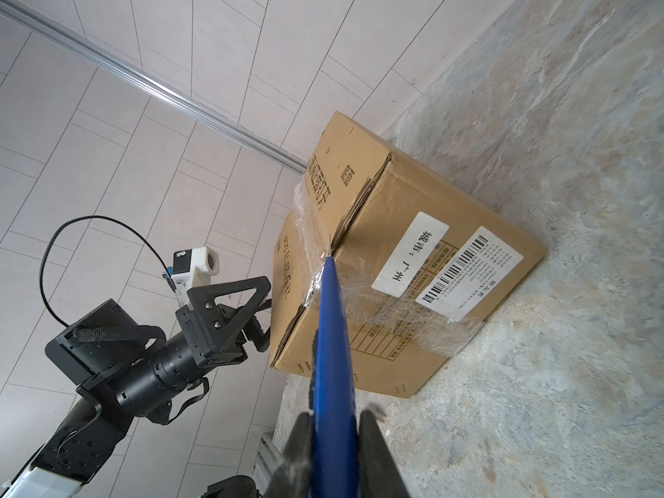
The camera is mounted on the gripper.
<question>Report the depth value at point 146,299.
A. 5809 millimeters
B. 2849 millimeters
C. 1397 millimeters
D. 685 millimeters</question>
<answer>D</answer>
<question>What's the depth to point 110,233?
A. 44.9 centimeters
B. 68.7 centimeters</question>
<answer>B</answer>
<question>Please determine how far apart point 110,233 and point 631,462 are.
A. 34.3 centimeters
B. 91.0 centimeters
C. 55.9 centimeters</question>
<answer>B</answer>
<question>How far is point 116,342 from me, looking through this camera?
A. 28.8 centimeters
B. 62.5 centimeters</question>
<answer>A</answer>
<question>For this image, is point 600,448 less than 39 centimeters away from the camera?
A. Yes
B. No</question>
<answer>A</answer>
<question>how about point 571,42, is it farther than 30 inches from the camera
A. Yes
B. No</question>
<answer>B</answer>
